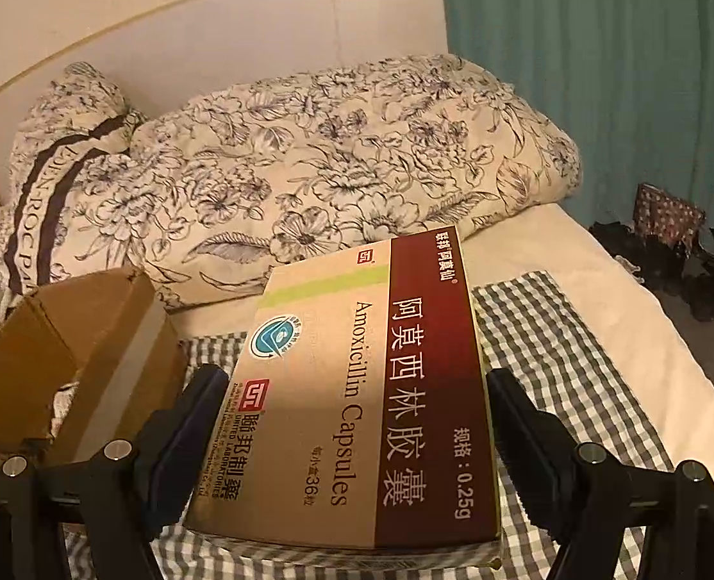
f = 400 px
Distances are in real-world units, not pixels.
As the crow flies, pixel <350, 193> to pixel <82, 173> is 49 cm.
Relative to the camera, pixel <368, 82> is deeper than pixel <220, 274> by 17 cm.
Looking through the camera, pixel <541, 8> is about 98 cm away.
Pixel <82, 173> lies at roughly 57 cm from the camera.
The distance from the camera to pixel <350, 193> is 58 cm.
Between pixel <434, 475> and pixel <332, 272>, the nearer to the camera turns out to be pixel <434, 475>.
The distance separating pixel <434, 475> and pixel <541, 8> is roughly 147 cm.
